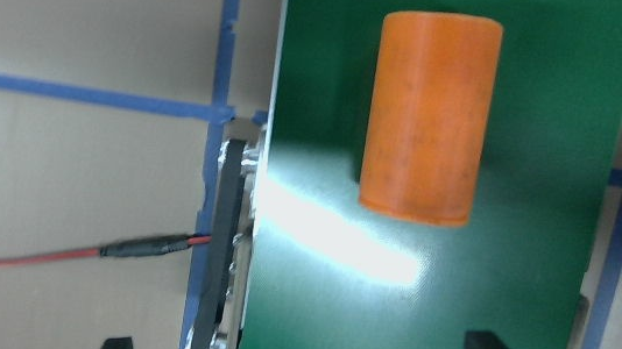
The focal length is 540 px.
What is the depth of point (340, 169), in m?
0.252
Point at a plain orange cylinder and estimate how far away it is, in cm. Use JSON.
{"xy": [430, 116], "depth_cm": 21.7}
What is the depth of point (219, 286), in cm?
27.9
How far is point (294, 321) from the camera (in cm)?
26.6
